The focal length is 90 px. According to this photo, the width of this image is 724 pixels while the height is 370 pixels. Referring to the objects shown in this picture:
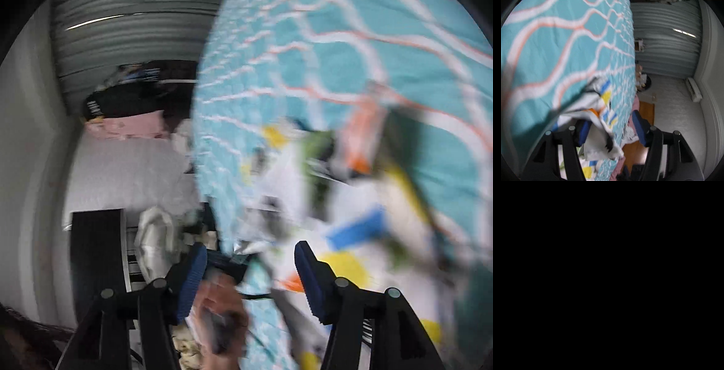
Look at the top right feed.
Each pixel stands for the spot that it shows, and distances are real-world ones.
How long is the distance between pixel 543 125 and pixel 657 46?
88.11 inches

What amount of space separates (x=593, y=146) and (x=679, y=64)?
8.258ft

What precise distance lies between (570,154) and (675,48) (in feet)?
7.779

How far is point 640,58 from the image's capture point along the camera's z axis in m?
2.015

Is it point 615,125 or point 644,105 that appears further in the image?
point 644,105

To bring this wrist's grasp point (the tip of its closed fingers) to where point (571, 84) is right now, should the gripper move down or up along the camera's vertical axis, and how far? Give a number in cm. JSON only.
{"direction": "up", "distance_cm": 4.6}

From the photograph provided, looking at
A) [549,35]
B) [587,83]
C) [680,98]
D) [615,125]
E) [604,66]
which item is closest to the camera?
[549,35]

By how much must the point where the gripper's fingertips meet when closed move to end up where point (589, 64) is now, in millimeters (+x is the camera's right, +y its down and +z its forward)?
(-48, -89, 34)

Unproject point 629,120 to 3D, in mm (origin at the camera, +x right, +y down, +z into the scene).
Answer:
(210, 358, 983)

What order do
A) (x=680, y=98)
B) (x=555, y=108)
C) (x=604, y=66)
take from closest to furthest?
(x=555, y=108)
(x=604, y=66)
(x=680, y=98)

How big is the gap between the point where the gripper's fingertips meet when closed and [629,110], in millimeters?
753

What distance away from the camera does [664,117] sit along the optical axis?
4.310 feet

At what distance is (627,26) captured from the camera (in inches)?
17.58

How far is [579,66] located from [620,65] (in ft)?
0.894

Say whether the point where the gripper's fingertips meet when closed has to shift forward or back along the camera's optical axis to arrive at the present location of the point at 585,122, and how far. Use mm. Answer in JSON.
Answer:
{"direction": "back", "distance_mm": 39}

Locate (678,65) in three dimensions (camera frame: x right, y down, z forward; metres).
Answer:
(1.755, -0.685, 1.705)

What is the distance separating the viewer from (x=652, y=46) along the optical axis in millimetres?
1682

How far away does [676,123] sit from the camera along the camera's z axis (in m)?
1.165

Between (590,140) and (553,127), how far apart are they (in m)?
0.062

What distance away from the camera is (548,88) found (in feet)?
0.287

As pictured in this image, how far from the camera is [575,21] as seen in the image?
0.100 meters

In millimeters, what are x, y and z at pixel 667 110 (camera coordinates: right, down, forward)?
(1085, 377, 1408)

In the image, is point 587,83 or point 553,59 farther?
point 587,83

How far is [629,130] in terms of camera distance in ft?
2.886

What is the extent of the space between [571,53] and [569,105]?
84 millimetres

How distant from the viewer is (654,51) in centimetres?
174.3

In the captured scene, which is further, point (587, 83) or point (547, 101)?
point (587, 83)
